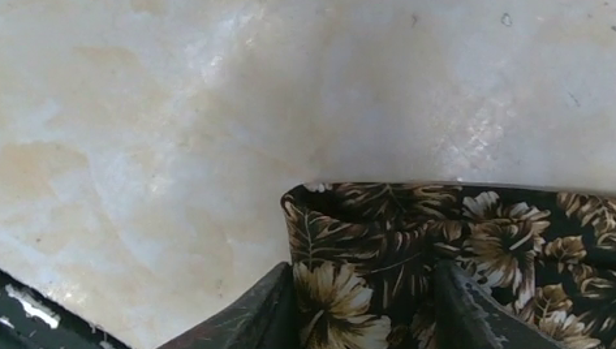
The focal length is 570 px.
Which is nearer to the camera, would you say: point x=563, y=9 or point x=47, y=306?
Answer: point x=563, y=9
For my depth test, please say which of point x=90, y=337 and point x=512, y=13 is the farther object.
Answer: point x=90, y=337
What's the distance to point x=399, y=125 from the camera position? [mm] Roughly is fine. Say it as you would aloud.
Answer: one hundred forty-two millimetres
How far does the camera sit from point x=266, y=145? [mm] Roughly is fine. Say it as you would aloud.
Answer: one hundred forty-five millimetres
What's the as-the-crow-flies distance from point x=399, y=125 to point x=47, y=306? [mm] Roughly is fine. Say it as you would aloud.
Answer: one hundred seven millimetres
